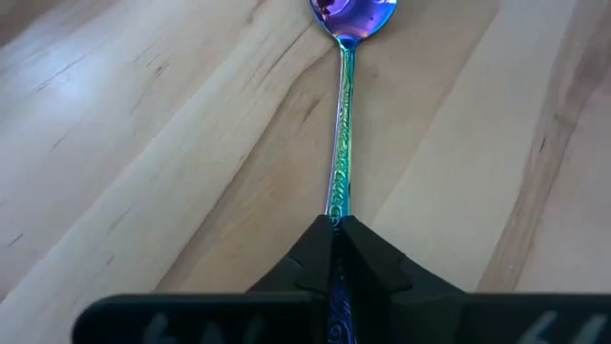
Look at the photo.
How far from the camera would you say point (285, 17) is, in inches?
4.4 in
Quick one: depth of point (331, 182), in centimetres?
9.8 cm
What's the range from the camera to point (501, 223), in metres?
0.098 m
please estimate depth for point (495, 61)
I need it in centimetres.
11.2 cm
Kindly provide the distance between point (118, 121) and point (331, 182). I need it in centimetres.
7.1 cm
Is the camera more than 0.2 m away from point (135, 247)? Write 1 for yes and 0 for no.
0
